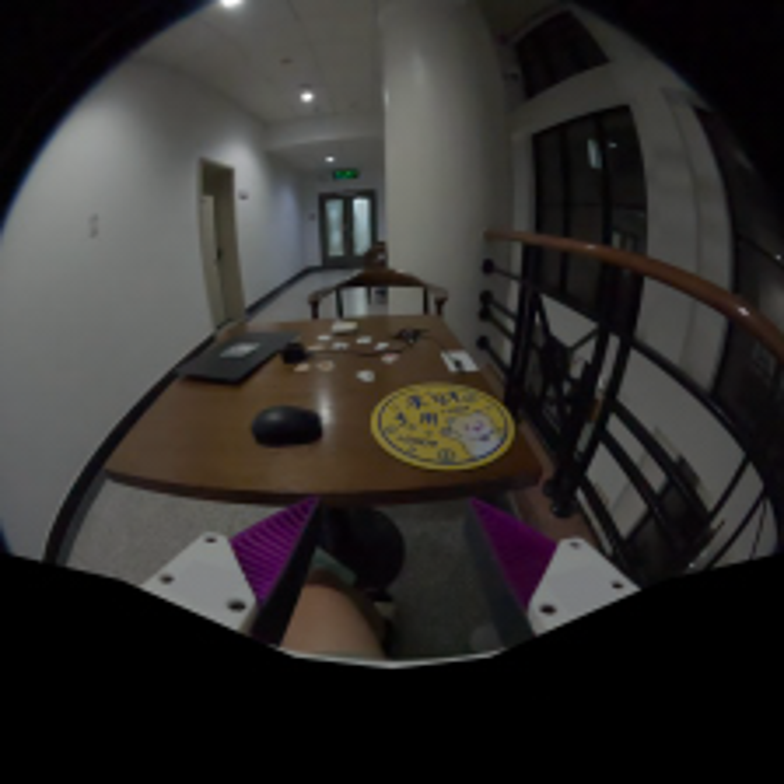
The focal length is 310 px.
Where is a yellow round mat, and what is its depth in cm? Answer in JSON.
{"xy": [442, 428], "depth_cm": 44.7}
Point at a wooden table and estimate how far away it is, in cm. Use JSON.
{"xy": [211, 449], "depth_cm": 40.4}
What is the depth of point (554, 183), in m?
3.963
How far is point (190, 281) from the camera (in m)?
2.347
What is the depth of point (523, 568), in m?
0.087
